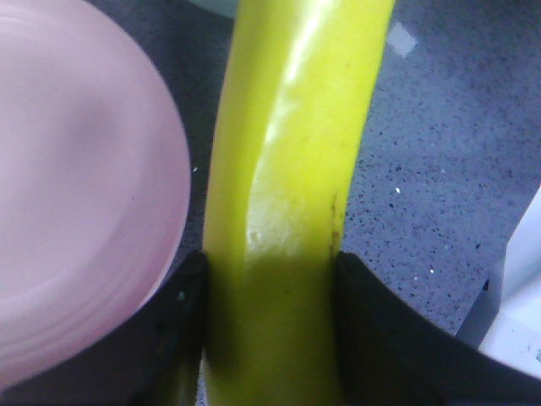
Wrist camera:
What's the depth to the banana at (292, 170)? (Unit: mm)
111 millimeters.

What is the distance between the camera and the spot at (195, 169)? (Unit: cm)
24.1 centimeters.

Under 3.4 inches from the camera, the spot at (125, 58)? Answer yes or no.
No.

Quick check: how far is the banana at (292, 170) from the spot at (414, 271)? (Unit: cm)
20.0 centimeters.

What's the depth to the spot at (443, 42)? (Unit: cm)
29.8 centimeters.

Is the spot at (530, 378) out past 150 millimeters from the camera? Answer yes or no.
No.

